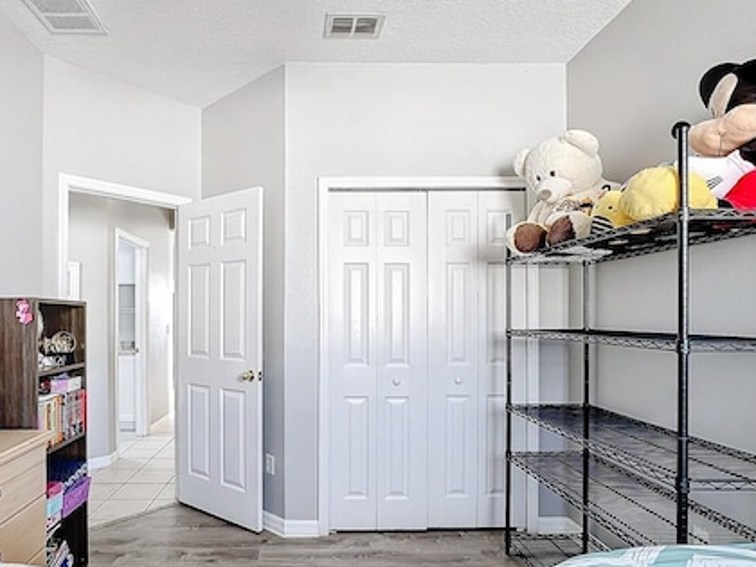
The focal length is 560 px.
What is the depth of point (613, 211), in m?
1.865
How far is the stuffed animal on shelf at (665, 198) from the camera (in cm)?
156.3
